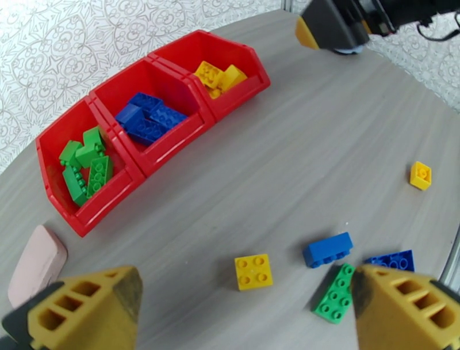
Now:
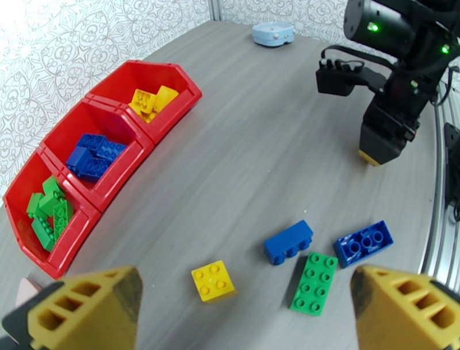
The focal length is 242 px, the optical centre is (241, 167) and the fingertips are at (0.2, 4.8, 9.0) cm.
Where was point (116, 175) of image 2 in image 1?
[171, 143]
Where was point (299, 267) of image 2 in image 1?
[331, 275]
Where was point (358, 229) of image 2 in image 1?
[388, 252]
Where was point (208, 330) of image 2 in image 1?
[231, 317]
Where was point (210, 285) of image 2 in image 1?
[251, 276]
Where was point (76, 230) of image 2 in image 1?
[116, 190]
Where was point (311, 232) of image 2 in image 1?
[351, 246]
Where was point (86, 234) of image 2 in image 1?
[124, 196]
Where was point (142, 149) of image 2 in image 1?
[202, 124]
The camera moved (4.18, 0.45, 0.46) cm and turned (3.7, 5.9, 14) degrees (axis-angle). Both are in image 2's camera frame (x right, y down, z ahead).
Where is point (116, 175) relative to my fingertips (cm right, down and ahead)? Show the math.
Match in image 1: (171, 143)
Lens distortion: too large to triangulate
Estimated depth ~ 28.3 cm
Right of the camera ~ -16.3 cm
Down from the camera ~ 1.0 cm
Offset = (right, down, depth) - fingertips = (-16.3, 1.0, 28.3) - (0.2, 4.8, 9.0) = (-16.5, -3.8, 19.3) cm
Would the fingertips close on that exact spot? no
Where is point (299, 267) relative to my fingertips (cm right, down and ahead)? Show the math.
Match in image 1: (331, 275)
Lens distortion: too large to triangulate
Estimated depth ~ 23.6 cm
Right of the camera ~ 6.3 cm
Down from the camera ~ 10.6 cm
Offset = (right, down, depth) - fingertips = (6.3, 10.6, 23.6) - (0.2, 4.8, 9.0) = (6.1, 5.8, 14.6) cm
Would the fingertips close on that exact spot? no
